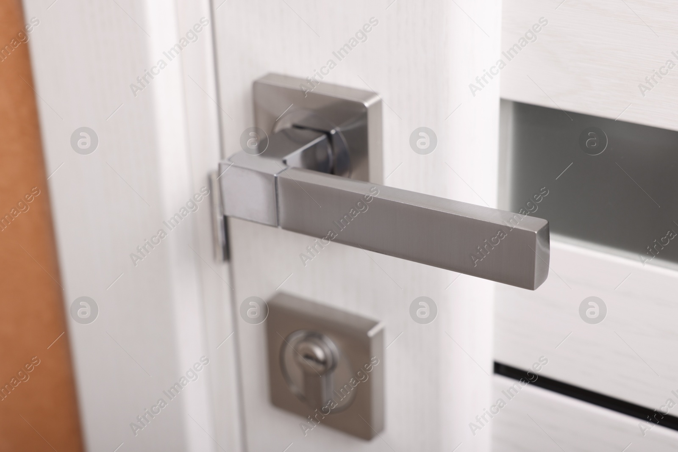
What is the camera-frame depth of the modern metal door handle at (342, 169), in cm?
74.7
